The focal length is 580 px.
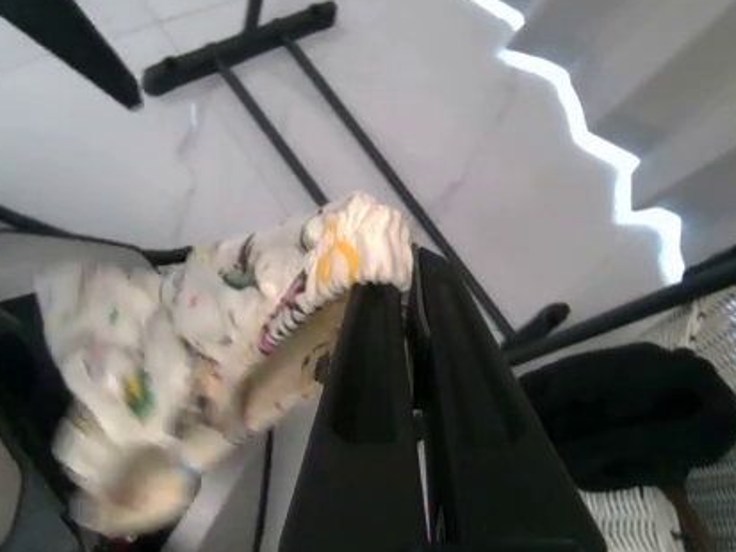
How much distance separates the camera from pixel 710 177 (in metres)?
1.092

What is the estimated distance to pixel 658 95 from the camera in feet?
3.681

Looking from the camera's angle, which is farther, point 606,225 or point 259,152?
point 606,225

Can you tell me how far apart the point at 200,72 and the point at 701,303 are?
844mm

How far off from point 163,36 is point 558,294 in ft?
2.844

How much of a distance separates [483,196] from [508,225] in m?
0.073

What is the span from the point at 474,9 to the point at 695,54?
1.532ft

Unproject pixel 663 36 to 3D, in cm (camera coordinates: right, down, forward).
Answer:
(53.7, -43.7, 105.8)

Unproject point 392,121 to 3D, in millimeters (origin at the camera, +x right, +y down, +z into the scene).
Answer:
(45, -298, 1118)

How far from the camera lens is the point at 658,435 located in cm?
48.5

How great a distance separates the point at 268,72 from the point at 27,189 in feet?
1.514

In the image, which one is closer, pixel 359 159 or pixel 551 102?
pixel 359 159

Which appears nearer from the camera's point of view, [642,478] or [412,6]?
[642,478]

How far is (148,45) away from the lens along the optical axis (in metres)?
1.000

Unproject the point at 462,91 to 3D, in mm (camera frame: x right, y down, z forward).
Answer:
(192, -380, 1195)

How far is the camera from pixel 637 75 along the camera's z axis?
1124mm

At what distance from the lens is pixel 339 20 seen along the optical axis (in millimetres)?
1156

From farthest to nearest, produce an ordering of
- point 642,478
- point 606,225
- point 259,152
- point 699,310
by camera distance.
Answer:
point 606,225
point 259,152
point 699,310
point 642,478

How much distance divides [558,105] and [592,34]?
0.504 ft

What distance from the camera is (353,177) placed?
104.7 cm

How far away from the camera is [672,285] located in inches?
24.26

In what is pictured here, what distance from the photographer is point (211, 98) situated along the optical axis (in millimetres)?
1005

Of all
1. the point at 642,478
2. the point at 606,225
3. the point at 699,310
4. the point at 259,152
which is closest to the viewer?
the point at 642,478
